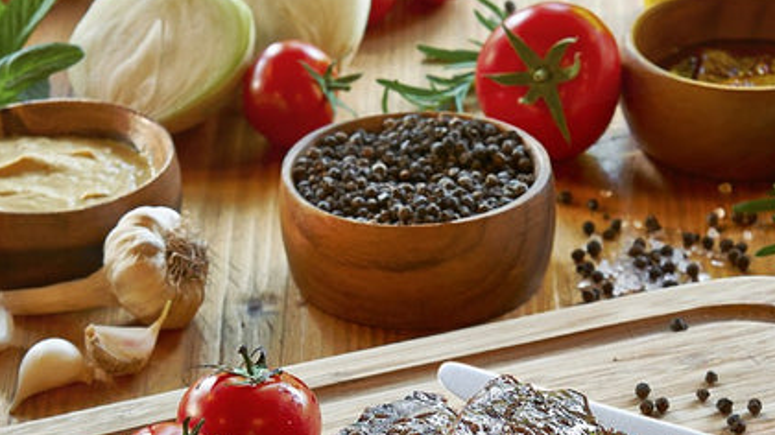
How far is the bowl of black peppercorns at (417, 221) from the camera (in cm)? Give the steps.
Opposite edges: (278, 214), (556, 214)
True span ≈ 34.6 cm
Span in the image = 556 − 278 = 278 px
Focal length ≈ 1830 px
Distance = focal length × true span / span in the image = 1830 × 34.6 / 278 = 227.8 cm
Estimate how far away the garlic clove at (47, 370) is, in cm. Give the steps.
Opposite edges: (11, 399), (93, 367)
True span ≈ 10.7 cm
Span in the image = √((93 − 11)² + (399 − 367)²) = 88 px
Distance = focal length × true span / span in the image = 1830 × 10.7 / 88 = 222.5 cm
